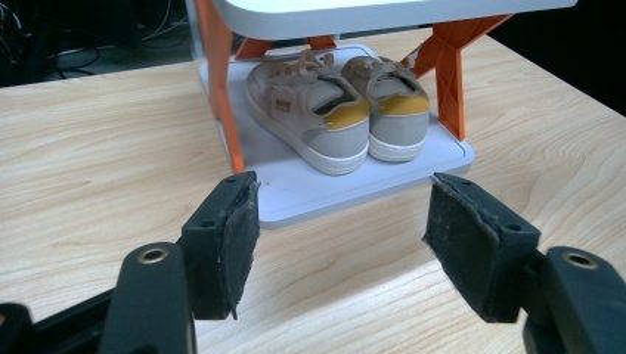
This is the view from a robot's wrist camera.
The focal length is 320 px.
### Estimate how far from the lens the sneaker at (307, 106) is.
273 millimetres, roughly.

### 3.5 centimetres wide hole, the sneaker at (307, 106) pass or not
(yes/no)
No.

